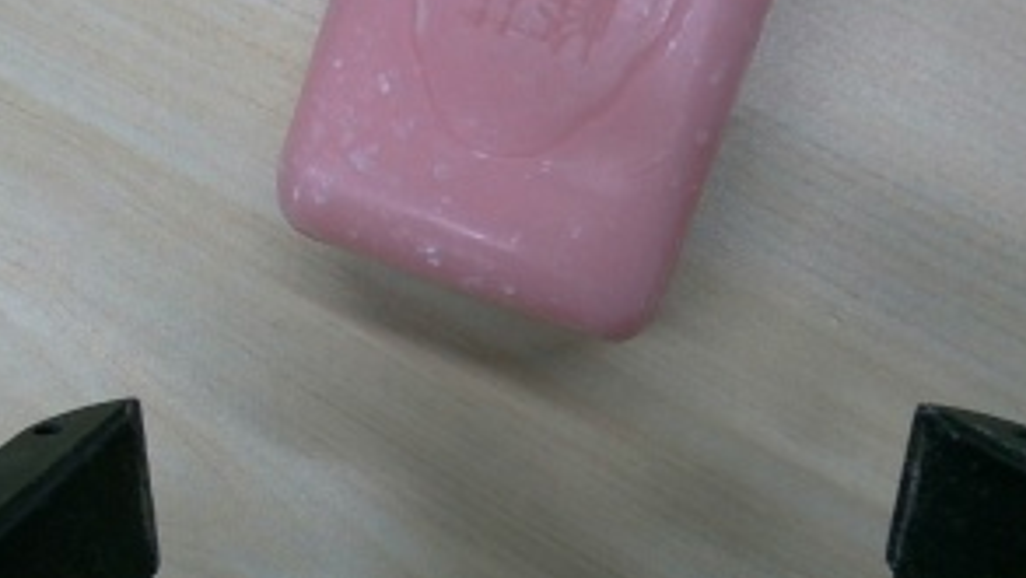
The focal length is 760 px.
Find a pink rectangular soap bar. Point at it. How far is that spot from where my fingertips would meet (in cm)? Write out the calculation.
Where the fingertips would meet: pixel (514, 422), depth ≈ 11.2 cm
Pink rectangular soap bar: pixel (530, 124), depth ≈ 9.0 cm
Ahead = object depth − fingertip depth = 9.0 − 11.2 = -2.2 cm
Right of the fingertips ≈ 0.0 cm
Down from the fingertips ≈ -3.7 cm
Total distance = √(ahead² + right² + down²) = √((-2.2)² + 0.0² + (-3.7)²) = 4.3 cm
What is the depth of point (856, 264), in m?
0.116
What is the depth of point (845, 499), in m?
0.120
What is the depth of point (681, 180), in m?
0.091
